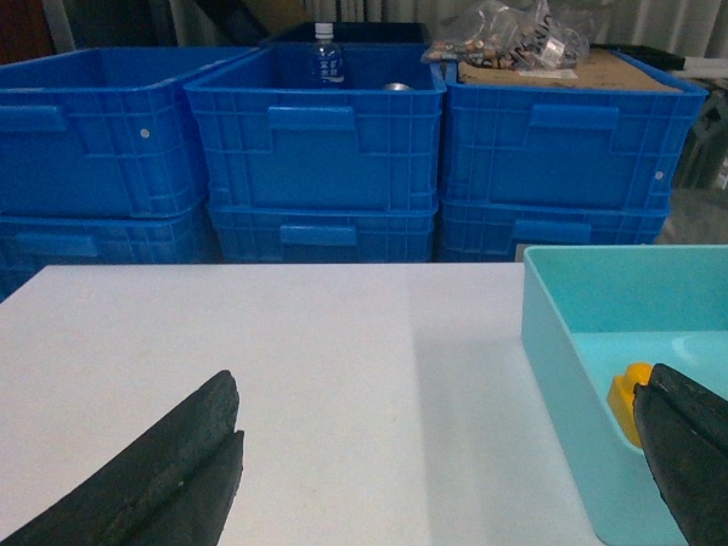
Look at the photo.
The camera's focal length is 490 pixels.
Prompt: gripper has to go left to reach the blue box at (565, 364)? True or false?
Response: False.

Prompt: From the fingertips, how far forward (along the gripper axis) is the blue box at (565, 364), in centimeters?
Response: 19.4 centimeters.

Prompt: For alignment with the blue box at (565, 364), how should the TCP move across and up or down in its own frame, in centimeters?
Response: Right by 11.1 centimeters and down by 17.1 centimeters.

